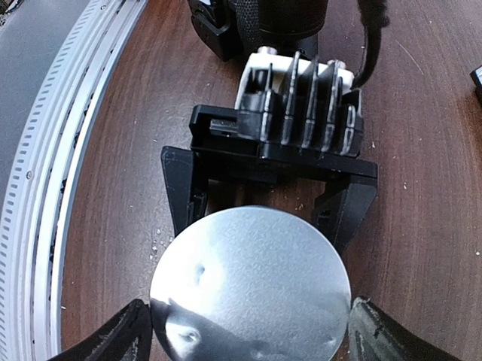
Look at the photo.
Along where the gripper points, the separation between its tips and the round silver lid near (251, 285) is 7mm.
